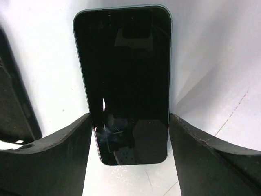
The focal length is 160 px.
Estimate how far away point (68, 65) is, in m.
0.170
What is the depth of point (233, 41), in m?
0.123
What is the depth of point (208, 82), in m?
0.139
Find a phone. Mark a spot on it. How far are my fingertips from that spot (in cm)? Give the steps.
Where the fingertips would meet: at (130, 116), depth ≈ 14.9 cm
Phone: at (126, 77), depth ≈ 14.1 cm
Forward = object depth - fingertip depth = 14.1 - 14.9 = -0.8 cm
Right of the fingertips ≈ -0.3 cm
Down from the fingertips ≈ -3.5 cm
Total distance = √(forward² + right² + down²) = √((-0.8)² + (-0.3)² + (-3.5)²) = 3.6 cm
